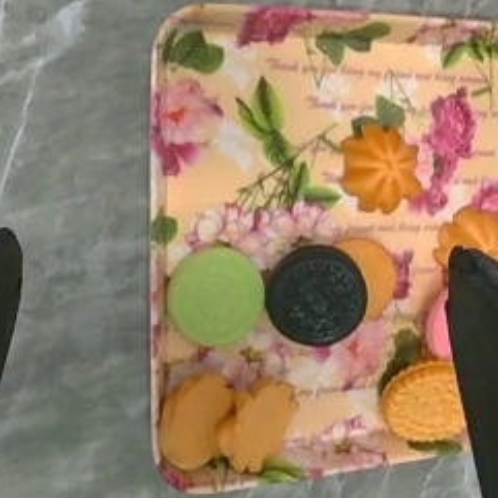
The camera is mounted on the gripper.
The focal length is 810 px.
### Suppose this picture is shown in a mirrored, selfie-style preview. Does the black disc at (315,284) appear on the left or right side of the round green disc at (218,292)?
Left

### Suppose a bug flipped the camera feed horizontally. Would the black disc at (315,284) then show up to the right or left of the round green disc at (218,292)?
Left

